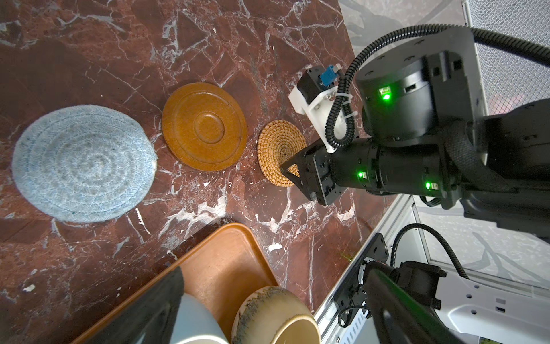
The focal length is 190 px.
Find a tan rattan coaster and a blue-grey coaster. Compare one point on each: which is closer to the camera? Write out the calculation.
Tan rattan coaster: at (281, 141), depth: about 32.6 cm
Blue-grey coaster: at (84, 160), depth: about 18.8 cm
Depths: 18.8 < 32.6
Answer: blue-grey coaster
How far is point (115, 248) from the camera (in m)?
0.202
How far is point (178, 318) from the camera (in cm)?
16.4
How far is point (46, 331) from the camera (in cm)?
17.3
